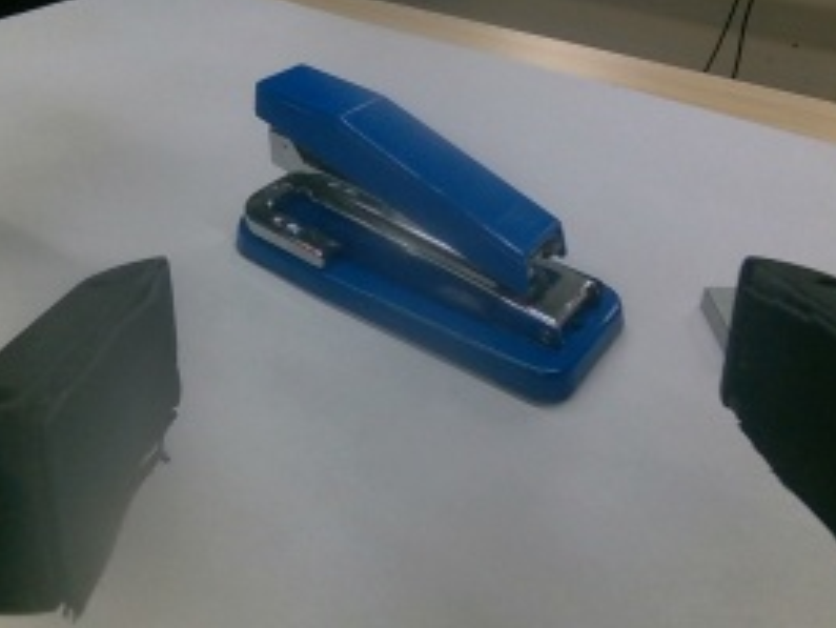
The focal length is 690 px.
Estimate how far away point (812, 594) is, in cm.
14.6
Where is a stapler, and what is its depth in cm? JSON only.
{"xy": [389, 225], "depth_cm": 21.9}
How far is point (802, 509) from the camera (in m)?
0.162
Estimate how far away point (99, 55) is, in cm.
41.4
